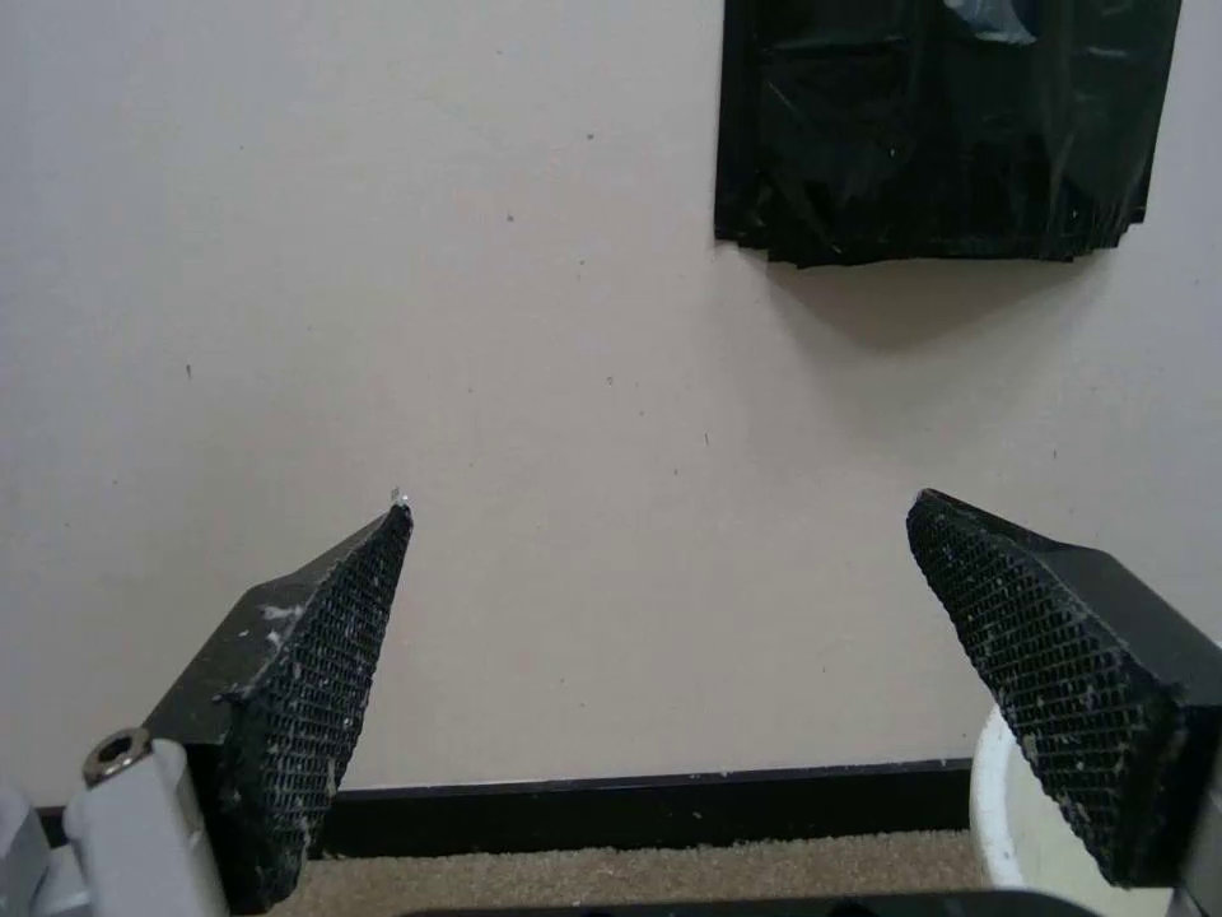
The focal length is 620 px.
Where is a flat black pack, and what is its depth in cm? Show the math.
Position in the image: (943, 127)
Edges: (718, 134), (1156, 134)
Apparent span = 1156 - 718 = 438 px
Physical span ≈ 31.2 cm
Distance = focal length × physical span / apparent span = 620 × 31.2 / 438 = 44.2 cm
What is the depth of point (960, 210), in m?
0.423
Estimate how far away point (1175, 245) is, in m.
0.468
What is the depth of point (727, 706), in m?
0.555
